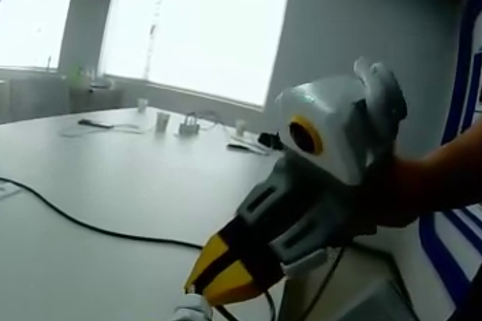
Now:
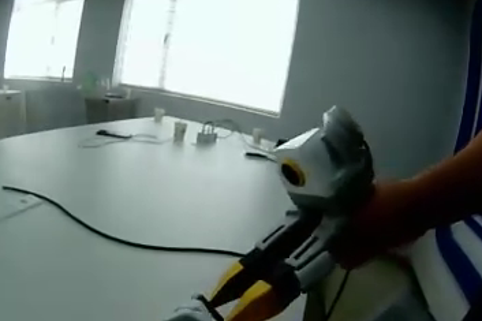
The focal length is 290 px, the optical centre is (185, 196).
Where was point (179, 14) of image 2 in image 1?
[166, 6]
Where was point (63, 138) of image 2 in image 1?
[46, 127]
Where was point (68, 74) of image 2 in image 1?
[54, 64]
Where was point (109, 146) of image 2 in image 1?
[91, 136]
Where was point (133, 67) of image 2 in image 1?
[118, 58]
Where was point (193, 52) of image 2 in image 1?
[179, 44]
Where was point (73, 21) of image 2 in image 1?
[60, 10]
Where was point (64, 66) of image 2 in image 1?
[50, 56]
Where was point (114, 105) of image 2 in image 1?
[97, 96]
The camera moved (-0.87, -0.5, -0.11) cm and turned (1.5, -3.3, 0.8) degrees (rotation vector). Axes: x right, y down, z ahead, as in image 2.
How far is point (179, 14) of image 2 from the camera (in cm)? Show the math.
Same point in image 1: (166, 6)
Lens distortion: too large to triangulate
Depth by eye ≈ 254.0 cm
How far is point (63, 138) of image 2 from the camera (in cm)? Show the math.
Same point in image 1: (46, 127)
Lens distortion: too large to triangulate
Depth by eye ≈ 117.3 cm
